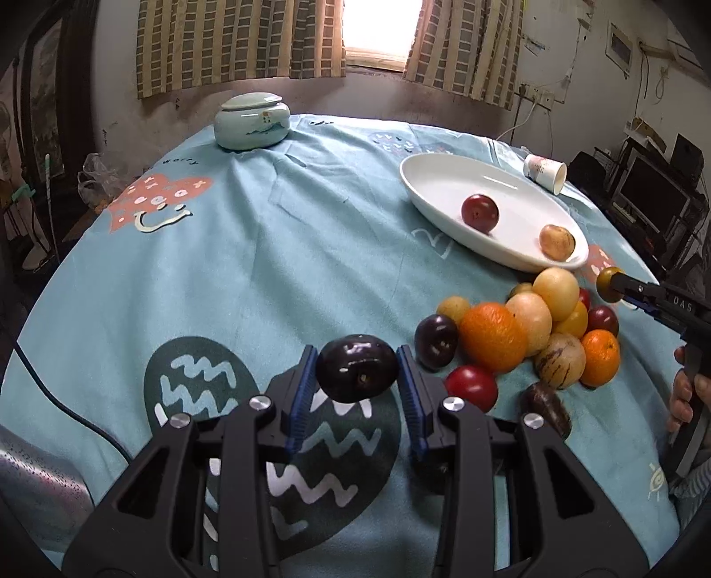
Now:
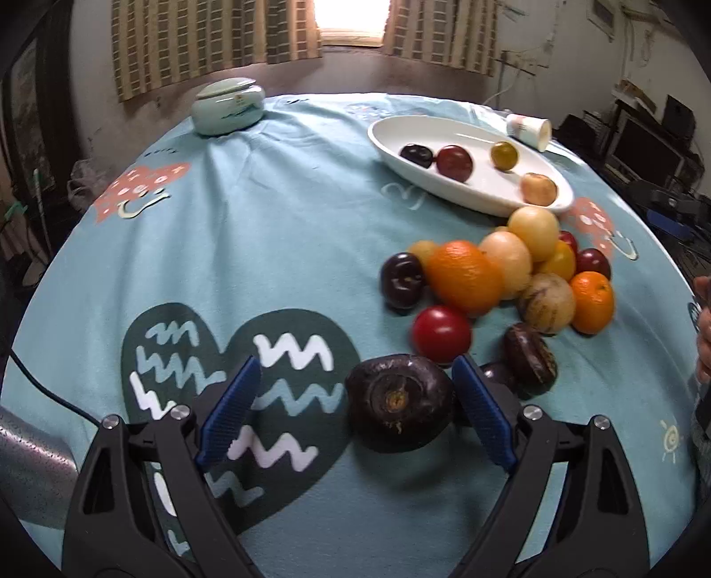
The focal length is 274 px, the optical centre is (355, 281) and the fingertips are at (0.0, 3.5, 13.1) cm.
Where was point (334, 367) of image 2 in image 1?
[373, 414]
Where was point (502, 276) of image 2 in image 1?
[527, 338]
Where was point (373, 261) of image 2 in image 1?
[407, 313]
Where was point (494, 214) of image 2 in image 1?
[517, 268]
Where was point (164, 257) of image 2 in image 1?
[189, 284]
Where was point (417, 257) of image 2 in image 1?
[451, 317]
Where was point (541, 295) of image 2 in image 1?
[558, 355]
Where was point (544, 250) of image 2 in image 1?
[564, 311]
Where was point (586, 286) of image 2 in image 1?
[596, 344]
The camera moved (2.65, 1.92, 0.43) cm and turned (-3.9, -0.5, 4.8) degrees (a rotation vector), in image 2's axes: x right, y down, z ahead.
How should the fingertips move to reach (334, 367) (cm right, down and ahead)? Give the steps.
In image 1: (373, 414)
Lens distortion: small
Without the rotation = (373, 414) rotated by (3.9, 0.5, -4.8) degrees = (385, 390)
Shift in x = 385 − 334 = 51 px
Pixels from centre = 385 − 355 = 30 px
Depth = (focal length × move right − pixels from centre × move ahead) / shift = (274 × 2.65 − 30 × 0.43) / 51 = (726.1 − 12.9) / 51 = 713.2 / 51 = 14.0 cm
Right of the camera = (x − centre x) × depth / focal length = (334 − 355) × 14.0 / 274 = -1.1 cm
Down from the camera = (y − centre y) × depth / focal length = (367 − 281) × 14.0 / 274 = 4.4 cm
From the fingertips = (right, down, depth) − fingertips = (-1.1, 4.4, 14.0) − (0.0, 3.5, 13.1) = (-1.1, 0.9, 0.9) cm
Between the fingers? maybe
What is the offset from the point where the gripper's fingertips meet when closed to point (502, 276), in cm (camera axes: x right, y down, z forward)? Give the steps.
In image 1: (527, 338)
Lens distortion: too large to triangulate
Depth by eye ≈ 15.0 cm
Right of the camera ≈ 9.0 cm
Down from the camera ≈ -0.3 cm
From the fingertips = (right, down, depth) − fingertips = (9.0, -0.3, 15.0) − (0.0, 3.5, 13.1) = (9.0, -3.8, 1.9) cm
Between the fingers? no
